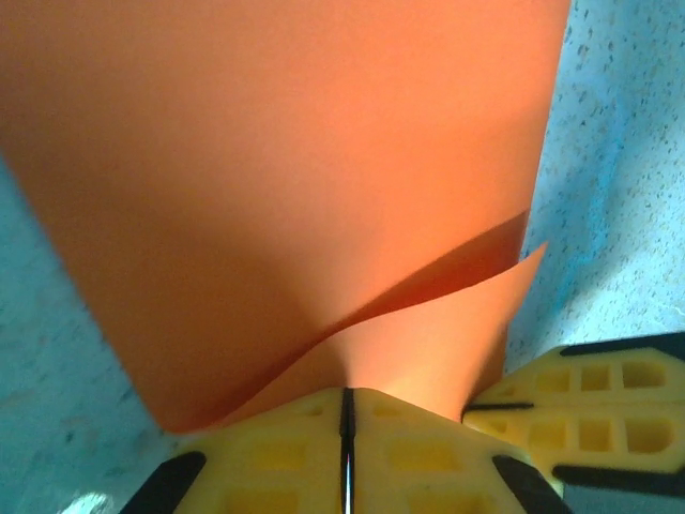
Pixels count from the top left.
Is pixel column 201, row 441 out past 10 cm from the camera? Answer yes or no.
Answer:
No.
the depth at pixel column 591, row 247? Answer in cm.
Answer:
~15.4 cm.
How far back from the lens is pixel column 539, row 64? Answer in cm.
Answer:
~9.7 cm.
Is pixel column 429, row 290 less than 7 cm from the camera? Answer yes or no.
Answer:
No.
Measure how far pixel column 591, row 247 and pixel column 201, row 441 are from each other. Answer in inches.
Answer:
~5.9 in.
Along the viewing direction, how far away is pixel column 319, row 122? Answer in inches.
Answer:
~2.7 in.
